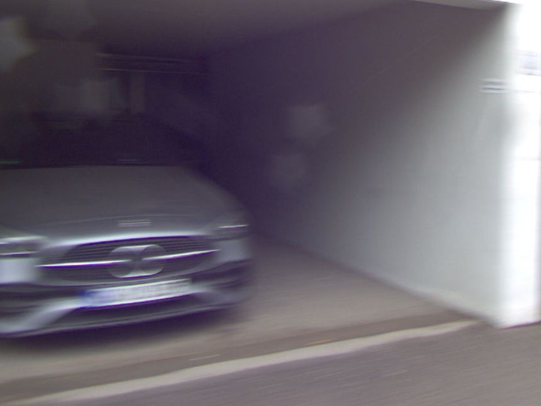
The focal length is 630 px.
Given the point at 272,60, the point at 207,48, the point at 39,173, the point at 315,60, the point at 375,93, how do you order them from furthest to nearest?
the point at 207,48 > the point at 272,60 > the point at 315,60 > the point at 375,93 > the point at 39,173

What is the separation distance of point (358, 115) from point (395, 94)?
2.04 ft

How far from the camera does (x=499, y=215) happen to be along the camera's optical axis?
4.37m

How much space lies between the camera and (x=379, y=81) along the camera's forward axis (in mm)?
5516

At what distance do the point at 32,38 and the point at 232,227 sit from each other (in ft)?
16.7

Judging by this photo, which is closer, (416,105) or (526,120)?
(526,120)

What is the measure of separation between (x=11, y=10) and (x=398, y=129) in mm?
4107

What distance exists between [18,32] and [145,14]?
222 centimetres

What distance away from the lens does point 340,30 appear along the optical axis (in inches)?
238

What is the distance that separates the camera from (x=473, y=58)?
447 centimetres

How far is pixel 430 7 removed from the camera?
16.0 feet

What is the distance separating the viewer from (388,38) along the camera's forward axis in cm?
539

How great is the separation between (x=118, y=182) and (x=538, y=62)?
303cm

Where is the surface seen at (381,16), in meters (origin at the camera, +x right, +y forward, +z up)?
(0.99, 5.38, 1.58)

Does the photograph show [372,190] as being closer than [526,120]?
No

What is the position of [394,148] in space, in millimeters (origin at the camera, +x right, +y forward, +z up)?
(1087, 5402, 462)

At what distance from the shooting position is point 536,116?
4.35m

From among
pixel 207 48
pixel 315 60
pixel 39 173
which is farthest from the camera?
pixel 207 48

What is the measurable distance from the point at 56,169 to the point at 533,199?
337 centimetres

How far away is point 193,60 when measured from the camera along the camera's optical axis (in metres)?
10.3

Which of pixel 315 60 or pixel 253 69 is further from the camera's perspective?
pixel 253 69

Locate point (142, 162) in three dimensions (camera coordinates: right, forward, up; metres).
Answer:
(-0.94, 4.72, 0.29)

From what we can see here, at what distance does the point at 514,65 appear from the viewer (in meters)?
4.19
